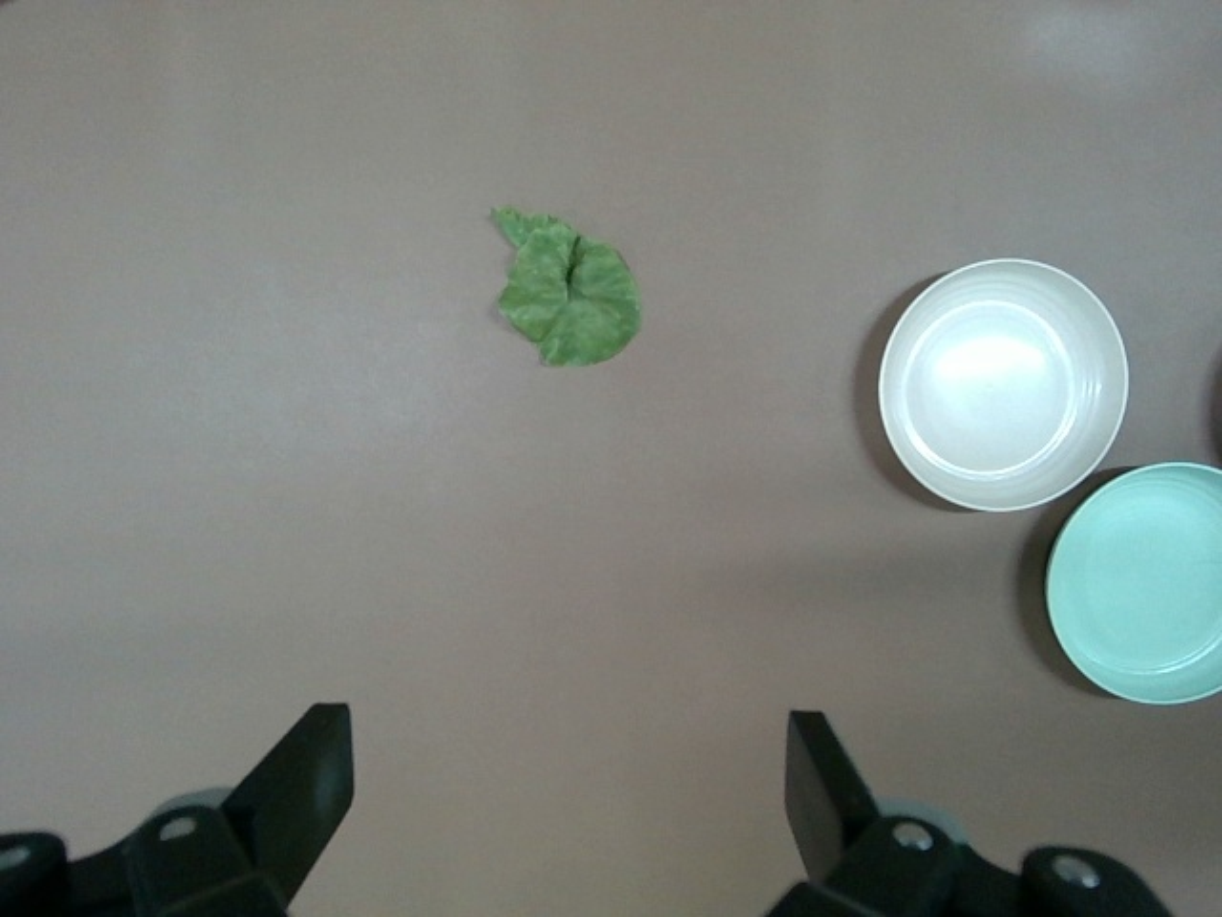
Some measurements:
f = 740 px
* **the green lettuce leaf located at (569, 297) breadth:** 10.3cm
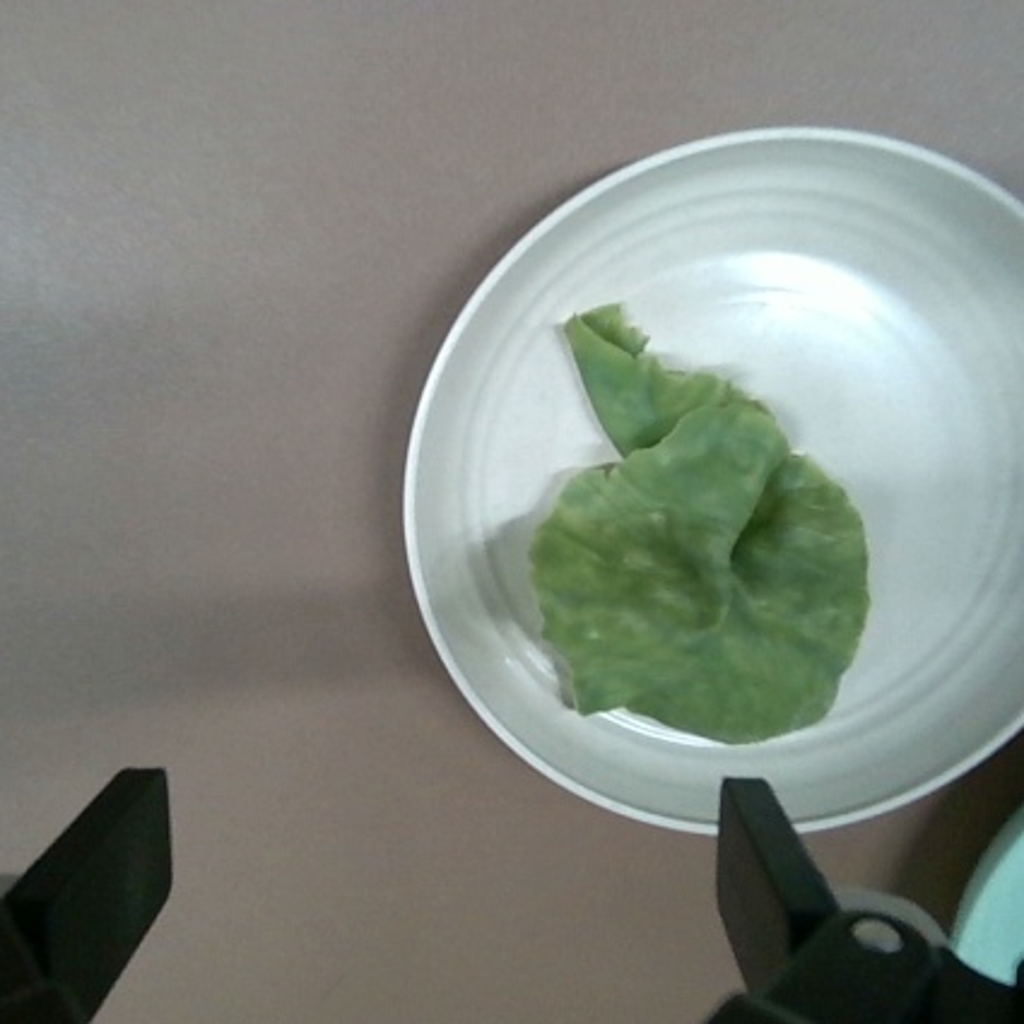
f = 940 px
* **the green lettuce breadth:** 9.2cm
